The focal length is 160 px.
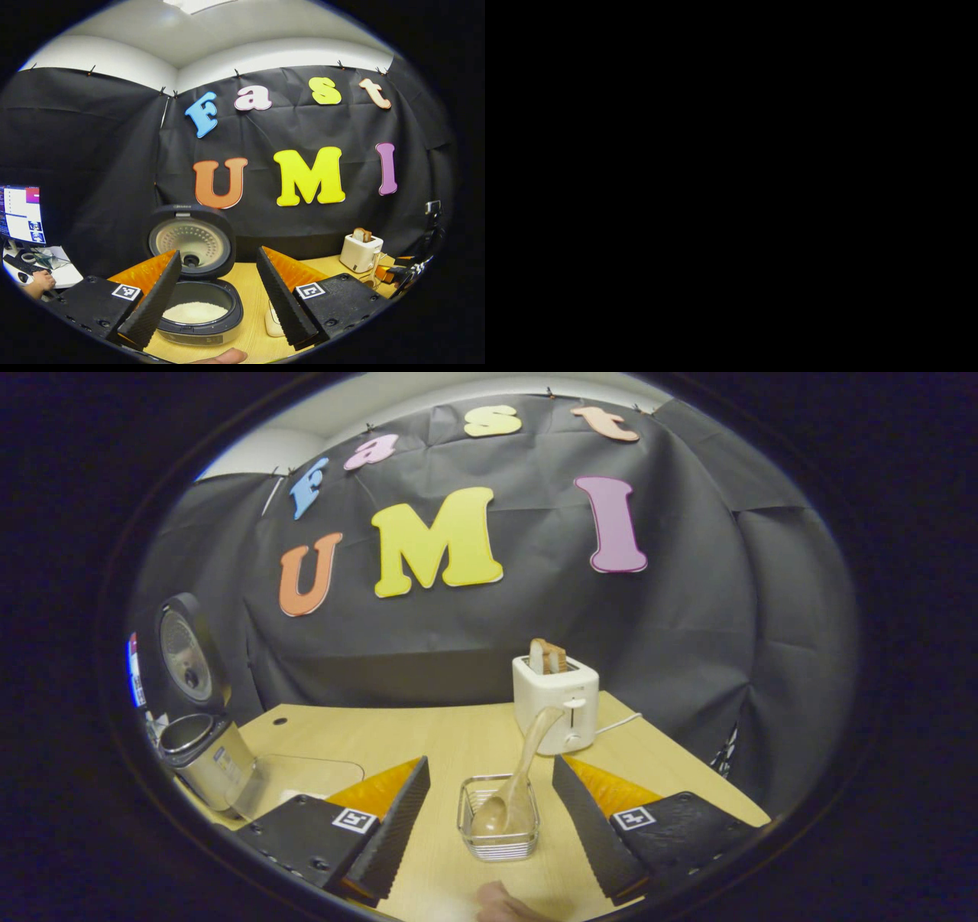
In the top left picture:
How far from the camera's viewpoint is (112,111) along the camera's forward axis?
0.618 meters

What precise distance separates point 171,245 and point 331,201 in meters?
0.675

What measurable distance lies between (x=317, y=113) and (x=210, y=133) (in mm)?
609

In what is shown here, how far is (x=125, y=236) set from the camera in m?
0.666

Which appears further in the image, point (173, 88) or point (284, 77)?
point (173, 88)

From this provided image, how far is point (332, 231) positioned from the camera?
2.145 ft

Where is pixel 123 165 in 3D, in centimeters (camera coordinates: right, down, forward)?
(-65.9, -11.1, 71.2)

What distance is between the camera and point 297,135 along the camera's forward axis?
0.728 meters

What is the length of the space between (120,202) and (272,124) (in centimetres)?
94.1

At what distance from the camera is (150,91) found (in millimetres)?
849

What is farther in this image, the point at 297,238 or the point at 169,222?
the point at 297,238

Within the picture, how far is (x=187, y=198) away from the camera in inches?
32.73

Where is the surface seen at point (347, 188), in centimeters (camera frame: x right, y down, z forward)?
(50.0, 3.4, 63.4)

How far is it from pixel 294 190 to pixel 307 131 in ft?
1.107

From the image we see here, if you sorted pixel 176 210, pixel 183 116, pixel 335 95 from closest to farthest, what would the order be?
pixel 176 210 < pixel 335 95 < pixel 183 116

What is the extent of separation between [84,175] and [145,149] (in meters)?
0.431

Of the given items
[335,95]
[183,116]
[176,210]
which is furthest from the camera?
[183,116]

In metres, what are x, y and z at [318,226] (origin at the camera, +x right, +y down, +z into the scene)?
(0.364, 0.230, 0.677)

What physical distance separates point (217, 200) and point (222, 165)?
0.682 ft

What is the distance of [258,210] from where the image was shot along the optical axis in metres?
0.759

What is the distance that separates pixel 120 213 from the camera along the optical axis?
668 mm

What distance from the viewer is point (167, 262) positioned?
0.345 feet

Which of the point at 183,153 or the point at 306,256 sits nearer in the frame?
the point at 306,256
